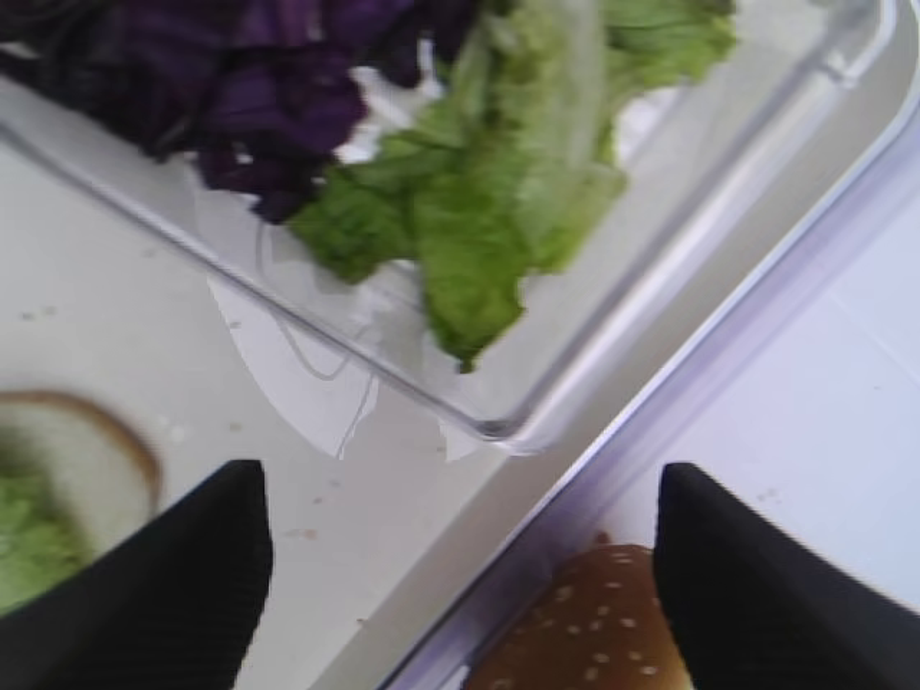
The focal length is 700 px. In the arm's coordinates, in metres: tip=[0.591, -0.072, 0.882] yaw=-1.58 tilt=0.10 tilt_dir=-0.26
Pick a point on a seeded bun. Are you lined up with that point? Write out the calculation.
Seeded bun: at (575, 631)
Where the gripper would land: (454, 372)
Offset right in the image ~ 0.032 m
Offset up in the image ~ -0.067 m
Image right, in the arm's axes = (cos(yaw), sin(yaw)) = (cos(-1.58), sin(-1.58)) = (-0.009, -1.000)
Image up, in the arm's axes = (-sin(yaw), cos(yaw)) = (1.000, -0.009)
Move = offset right * image right + offset up * image up = 0.032 * (-0.009, -1.000) + (-0.067) * (1.000, -0.009) = (-0.067, -0.031) m
Target = tip + move = (0.591, -0.072) + (-0.067, -0.031) = (0.524, -0.103) m
Distance to move = sqrt((-0.067)**2 + (-0.031)**2) = 0.074 m
Lined up (within 0.02 m)? 0.074 >= 0.02, so no
